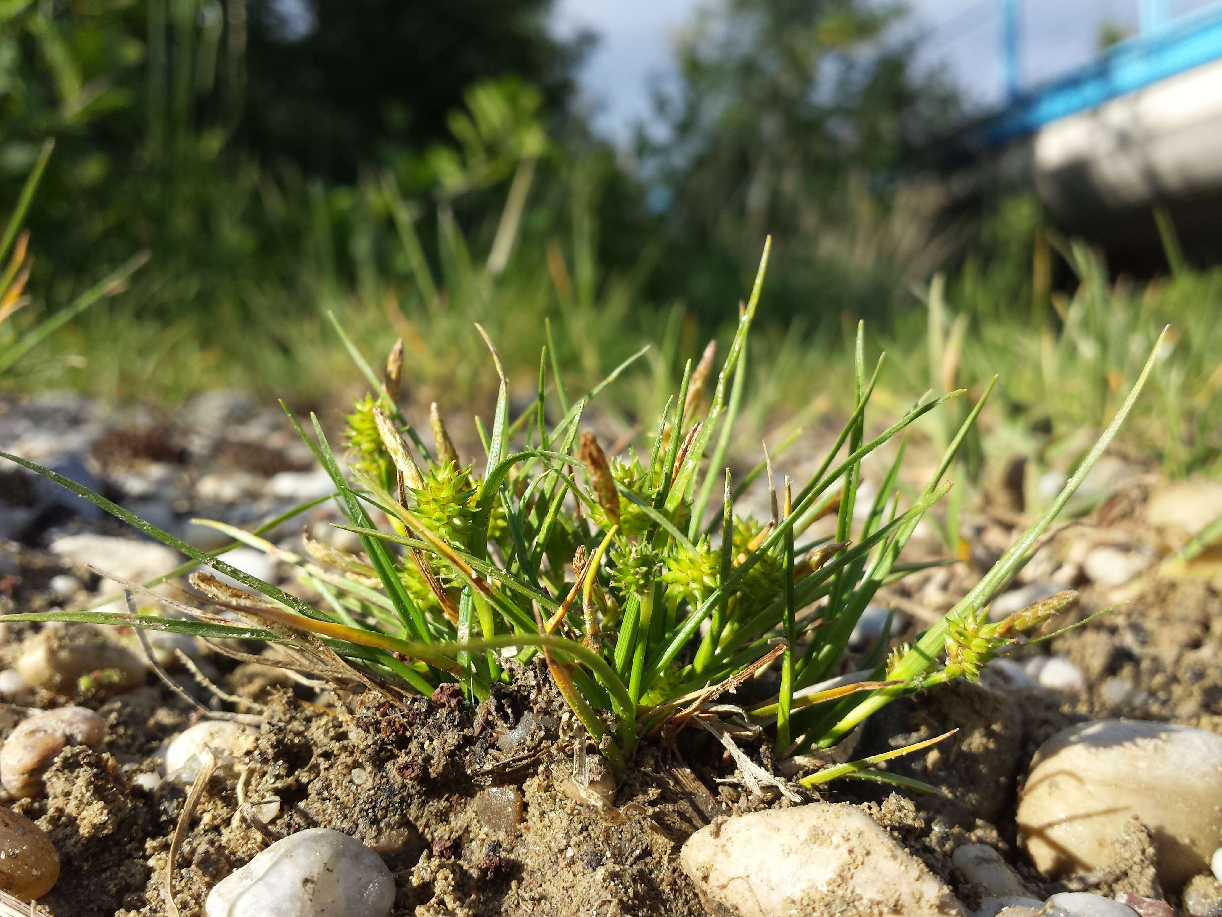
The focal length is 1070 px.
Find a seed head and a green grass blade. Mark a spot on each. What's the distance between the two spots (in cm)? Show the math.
Seed head: at (600, 476), depth ~ 12.9 cm
Green grass blade: at (995, 575), depth ~ 14.7 cm
Gap in the image plane ~ 5.6 cm
Depth gap = 14.7 - 12.9 = 1.8 cm
Total distance = sqrt(gap in the image plane**2 + depth gap**2) = sqrt(5.6**2 + 1.8**2) = 5.9 cm
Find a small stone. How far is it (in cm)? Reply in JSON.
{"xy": [117, 558], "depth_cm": 24.2}
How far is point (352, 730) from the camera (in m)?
0.165
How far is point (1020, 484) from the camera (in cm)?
31.1
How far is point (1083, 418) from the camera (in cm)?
33.8
